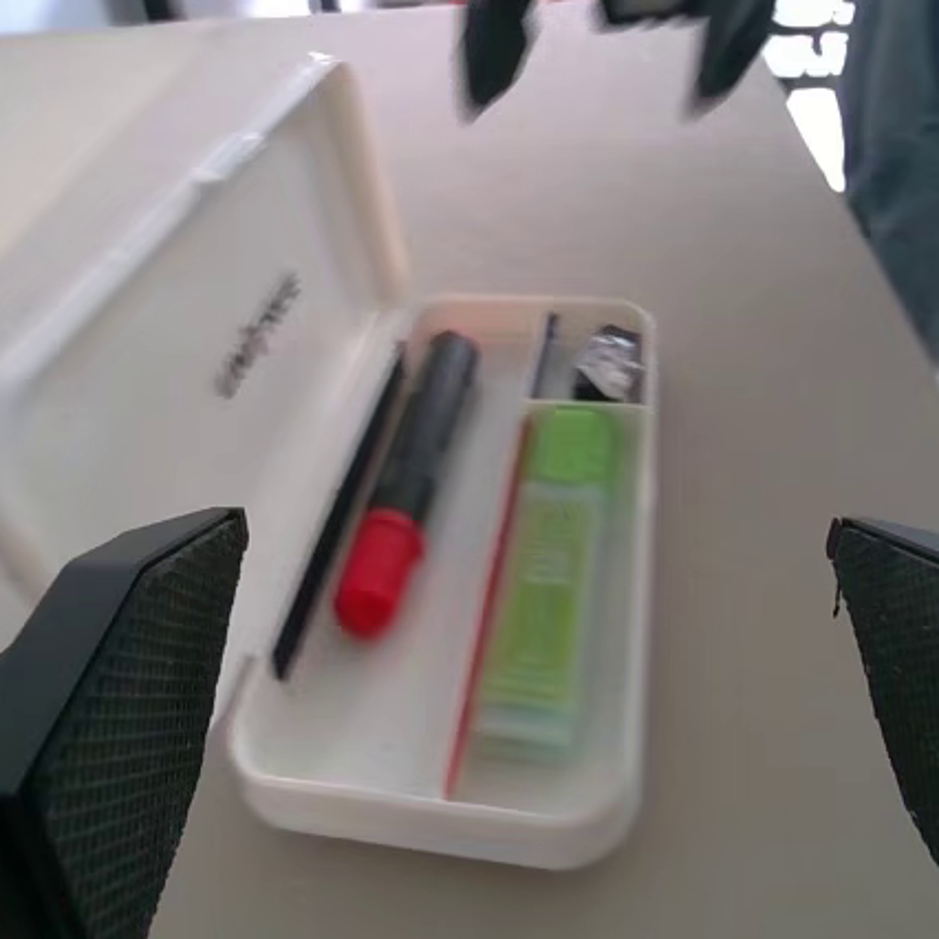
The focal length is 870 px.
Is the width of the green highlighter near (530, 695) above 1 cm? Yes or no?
yes
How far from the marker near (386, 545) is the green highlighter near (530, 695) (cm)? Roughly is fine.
~6 cm
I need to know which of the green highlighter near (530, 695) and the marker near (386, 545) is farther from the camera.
the marker
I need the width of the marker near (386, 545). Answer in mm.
~16 mm
